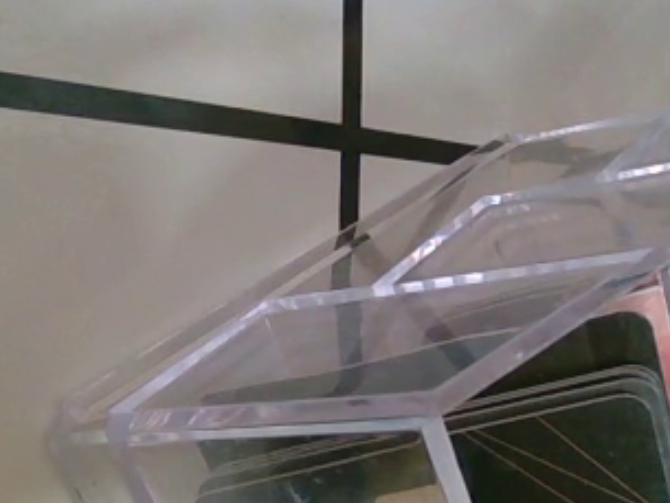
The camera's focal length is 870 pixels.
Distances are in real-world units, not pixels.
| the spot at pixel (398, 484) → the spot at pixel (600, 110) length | 111 millimeters |
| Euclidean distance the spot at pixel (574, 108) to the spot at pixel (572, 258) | 82 millimeters |
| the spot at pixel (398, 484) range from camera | 91 millimeters |
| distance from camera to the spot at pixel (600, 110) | 177 millimeters |
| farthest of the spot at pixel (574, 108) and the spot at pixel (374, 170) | The spot at pixel (574, 108) |
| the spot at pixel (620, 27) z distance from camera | 182 millimeters |
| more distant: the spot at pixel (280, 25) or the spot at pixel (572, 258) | The spot at pixel (280, 25) |
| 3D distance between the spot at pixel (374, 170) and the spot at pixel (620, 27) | 76 millimeters |
